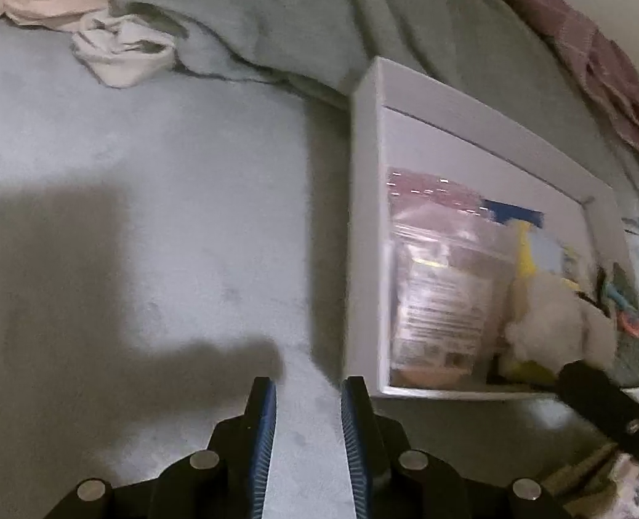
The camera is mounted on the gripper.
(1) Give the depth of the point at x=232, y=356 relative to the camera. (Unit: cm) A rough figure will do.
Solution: Looks like 16 cm.
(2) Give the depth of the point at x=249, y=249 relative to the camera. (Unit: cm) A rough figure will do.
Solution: Looks like 19 cm.
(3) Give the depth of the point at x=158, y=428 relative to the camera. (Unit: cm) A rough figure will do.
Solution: Looks like 13 cm.
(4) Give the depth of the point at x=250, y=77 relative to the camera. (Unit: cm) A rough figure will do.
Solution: Looks like 25 cm.
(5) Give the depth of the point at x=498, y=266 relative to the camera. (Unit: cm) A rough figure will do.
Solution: Looks like 19 cm.
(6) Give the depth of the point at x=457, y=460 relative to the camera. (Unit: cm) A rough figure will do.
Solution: Looks like 17 cm.
